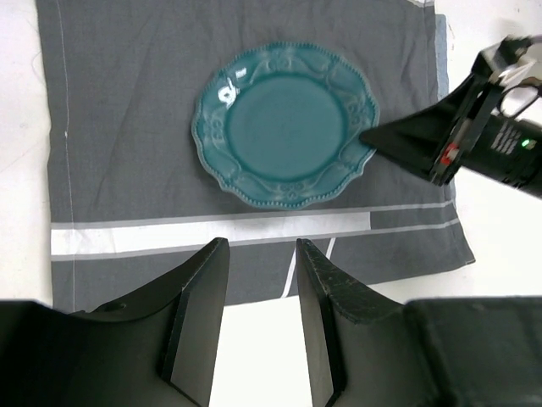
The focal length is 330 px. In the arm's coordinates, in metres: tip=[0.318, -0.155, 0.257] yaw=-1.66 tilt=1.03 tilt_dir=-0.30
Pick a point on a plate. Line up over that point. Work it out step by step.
Plate: pixel (281, 118)
Spot straight below the gripper: (197, 243)
Error right in the picture ≈ 0.089 m
Error up in the picture ≈ 0.143 m
Picture right, in the arm's axes = (cos(yaw), sin(yaw)) = (cos(-1.66), sin(-1.66)) = (-0.089, -0.996)
Picture up, in the arm's axes = (-sin(yaw), cos(yaw)) = (0.996, -0.089)
Move = error right × picture right + error up × picture up = 0.089 × (-0.089, -0.996) + 0.143 × (0.996, -0.089) = (0.135, -0.101) m
Goal = tip + move = (0.318, -0.155) + (0.135, -0.101) = (0.453, -0.256) m
Length of the move = √(0.135² + (-0.101)²) = 0.169 m
Lined up before moving (within 0.02 m)? 0.169 ≥ 0.02, so no
